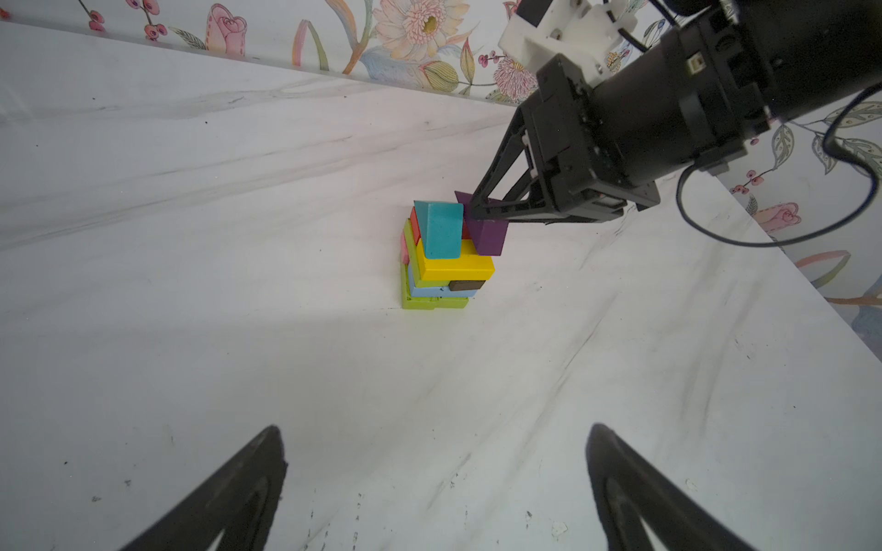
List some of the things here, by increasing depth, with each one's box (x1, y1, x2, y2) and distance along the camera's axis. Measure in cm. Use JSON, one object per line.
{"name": "blue block", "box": [414, 201, 464, 259], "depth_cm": 23.9}
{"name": "yellow block", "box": [416, 239, 495, 281], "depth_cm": 25.2}
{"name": "green block", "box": [400, 263, 469, 310], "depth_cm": 27.7}

